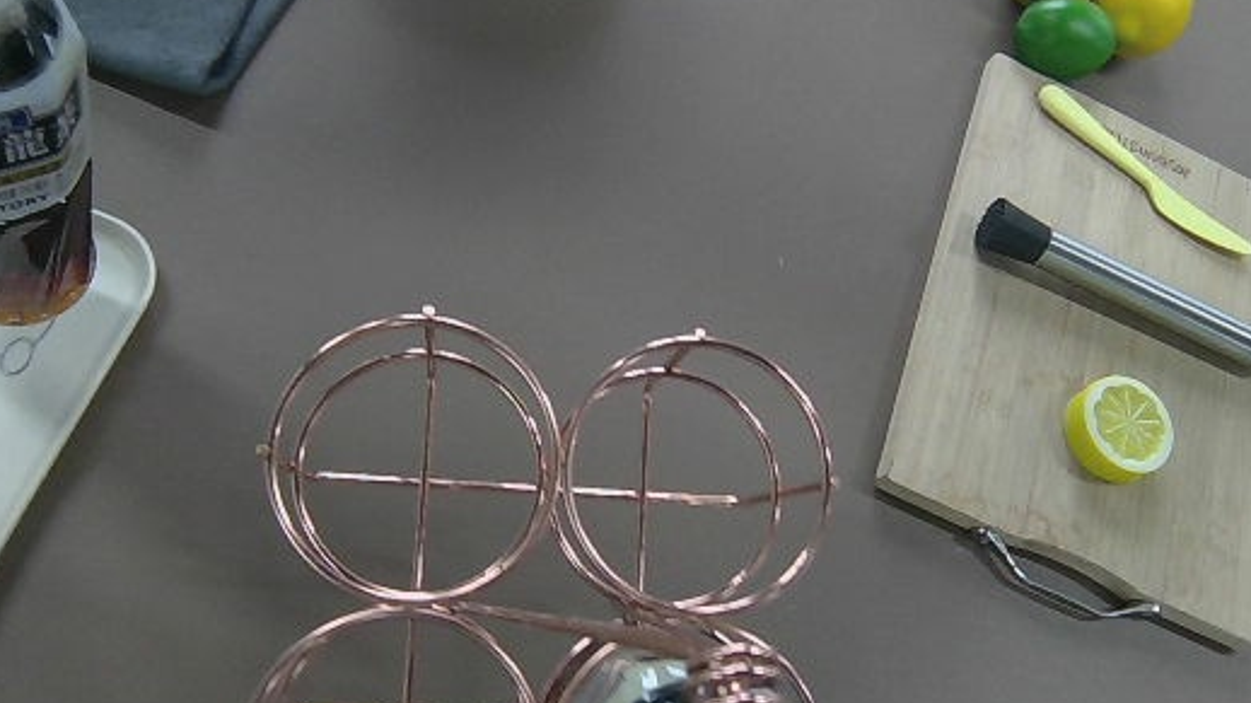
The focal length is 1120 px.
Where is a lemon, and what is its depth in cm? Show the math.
Location: (1116, 419)
Opposite edges: (1094, 380), (1142, 475)
Span in pixels = √((1142 - 1094)² + (475 - 380)²) = 106 px
Physical span ≈ 5.5 cm
Depth = focal length × physical span / span in pixels = 1120 × 5.5 / 106 = 58.1 cm
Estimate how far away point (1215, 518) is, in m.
0.612
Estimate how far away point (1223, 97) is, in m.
0.743
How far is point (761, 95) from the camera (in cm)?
64.1
